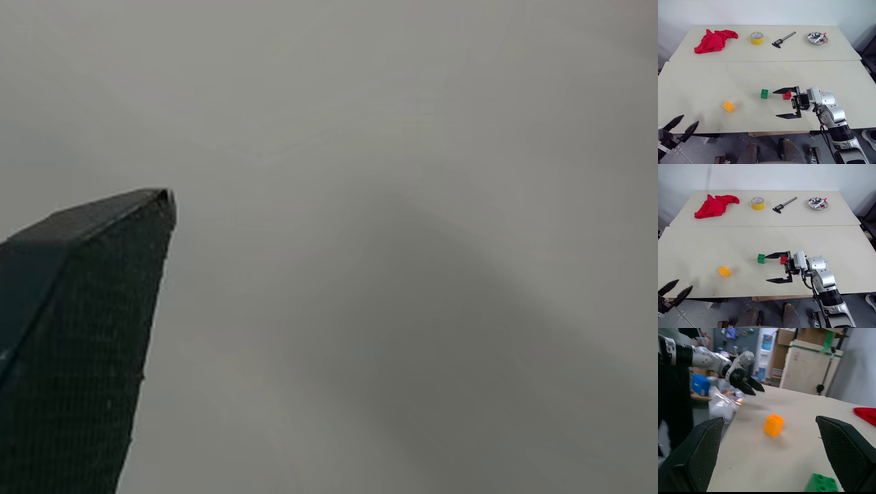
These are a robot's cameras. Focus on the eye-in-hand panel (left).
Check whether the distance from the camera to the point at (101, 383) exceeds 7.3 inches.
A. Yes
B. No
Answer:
B.
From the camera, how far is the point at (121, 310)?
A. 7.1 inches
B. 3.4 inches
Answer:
B.
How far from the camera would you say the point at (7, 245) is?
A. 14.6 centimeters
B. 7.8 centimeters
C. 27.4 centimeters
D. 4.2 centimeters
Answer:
B.
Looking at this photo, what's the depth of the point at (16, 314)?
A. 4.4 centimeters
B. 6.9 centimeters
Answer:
B.
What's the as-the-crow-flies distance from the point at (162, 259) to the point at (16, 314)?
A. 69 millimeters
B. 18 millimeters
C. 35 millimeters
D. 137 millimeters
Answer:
C.
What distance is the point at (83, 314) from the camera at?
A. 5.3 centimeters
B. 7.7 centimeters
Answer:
B.
